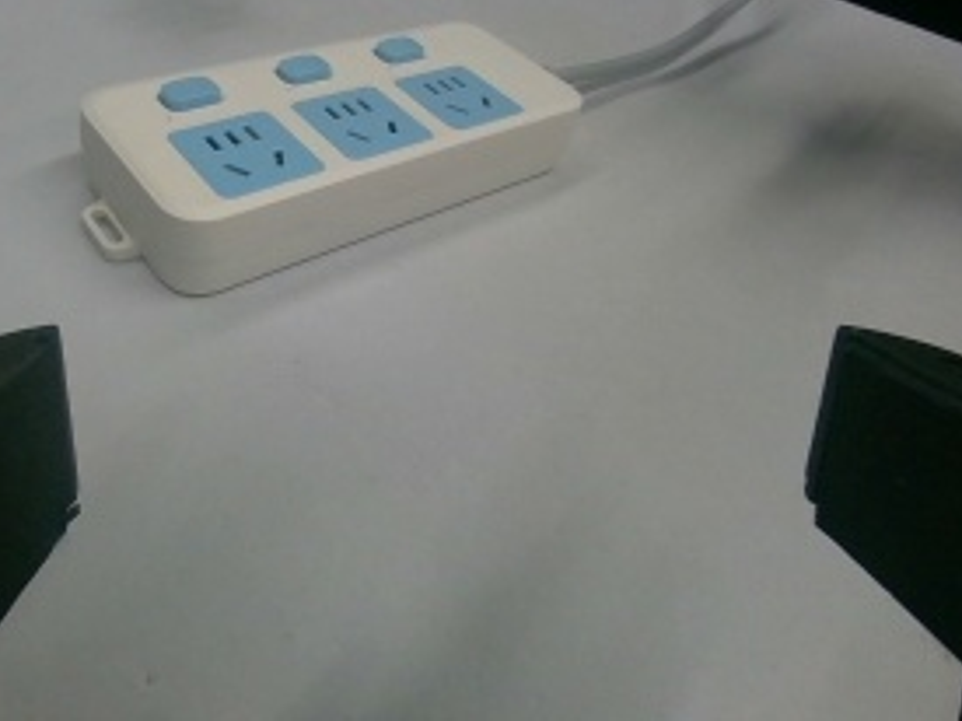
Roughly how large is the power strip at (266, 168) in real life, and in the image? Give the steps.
Physical size ~ 16.9 cm
Edges: (93, 203), (580, 106)
Size in pixels = sqrt((580 - 93)**2 + (203 - 106)**2) = 497 px
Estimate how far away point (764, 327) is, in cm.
24.7
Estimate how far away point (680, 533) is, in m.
0.185
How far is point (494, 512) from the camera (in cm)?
18.1
